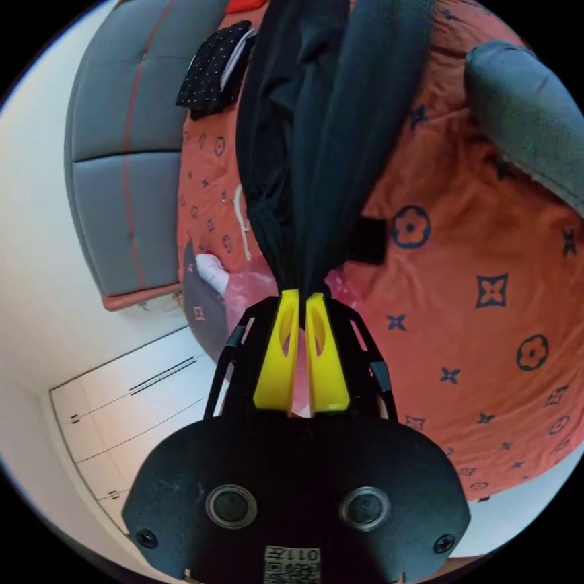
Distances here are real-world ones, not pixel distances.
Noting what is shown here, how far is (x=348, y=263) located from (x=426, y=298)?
0.15 meters

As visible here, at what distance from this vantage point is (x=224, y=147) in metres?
0.46

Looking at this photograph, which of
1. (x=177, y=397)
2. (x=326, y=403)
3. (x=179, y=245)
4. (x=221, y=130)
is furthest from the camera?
(x=177, y=397)

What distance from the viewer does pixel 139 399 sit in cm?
141.8

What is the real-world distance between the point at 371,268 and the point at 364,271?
0.01m

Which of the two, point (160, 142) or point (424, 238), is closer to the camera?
point (424, 238)

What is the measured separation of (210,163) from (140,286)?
1.00 m

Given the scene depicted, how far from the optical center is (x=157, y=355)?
180.0 cm

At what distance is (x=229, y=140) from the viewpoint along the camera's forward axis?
17.05 inches

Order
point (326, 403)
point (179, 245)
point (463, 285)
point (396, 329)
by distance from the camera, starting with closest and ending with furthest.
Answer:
point (326, 403) < point (463, 285) < point (396, 329) < point (179, 245)

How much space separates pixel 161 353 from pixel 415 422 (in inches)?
94.15

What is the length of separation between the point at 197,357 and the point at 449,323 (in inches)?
91.08

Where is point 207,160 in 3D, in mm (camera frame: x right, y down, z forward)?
(-297, -460, 531)

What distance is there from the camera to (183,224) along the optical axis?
0.85m

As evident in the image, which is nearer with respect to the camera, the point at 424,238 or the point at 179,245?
the point at 424,238

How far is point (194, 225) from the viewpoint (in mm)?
754

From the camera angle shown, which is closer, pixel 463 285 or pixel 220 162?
pixel 463 285

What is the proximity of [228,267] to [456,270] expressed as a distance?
2.160 feet

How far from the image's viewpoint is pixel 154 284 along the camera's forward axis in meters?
1.11

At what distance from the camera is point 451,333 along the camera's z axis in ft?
0.81

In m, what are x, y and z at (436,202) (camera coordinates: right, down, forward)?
(0.209, -0.130, 0.208)

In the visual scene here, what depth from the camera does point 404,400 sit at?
0.34 metres

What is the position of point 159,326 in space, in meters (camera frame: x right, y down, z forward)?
(-1.453, 0.382, 1.768)
